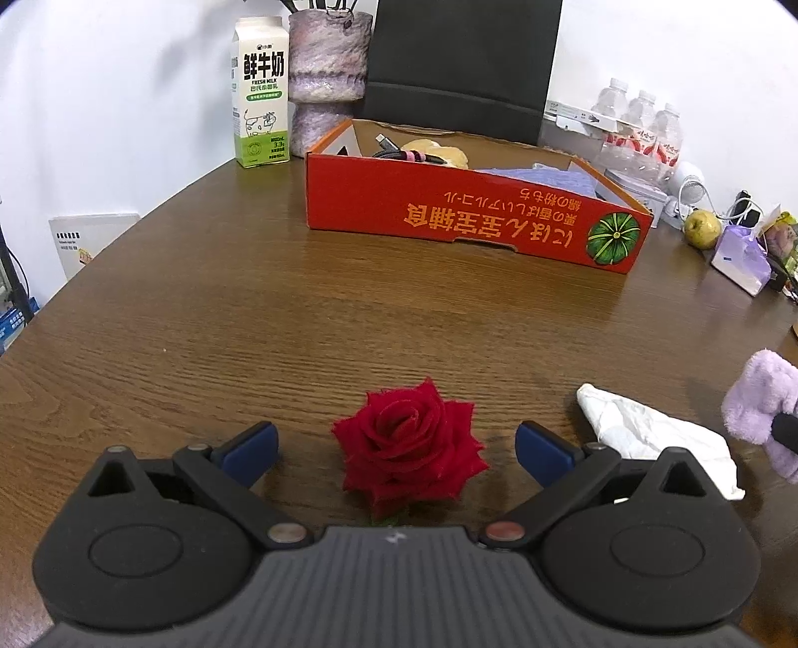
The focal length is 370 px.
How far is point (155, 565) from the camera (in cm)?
4.2
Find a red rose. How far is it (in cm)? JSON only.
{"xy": [409, 446], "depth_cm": 12.8}
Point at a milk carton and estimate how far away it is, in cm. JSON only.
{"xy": [259, 94], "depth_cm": 41.3}
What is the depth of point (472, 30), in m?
0.37
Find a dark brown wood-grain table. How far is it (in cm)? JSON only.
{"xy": [249, 309], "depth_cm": 22.9}
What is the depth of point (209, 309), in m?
0.23
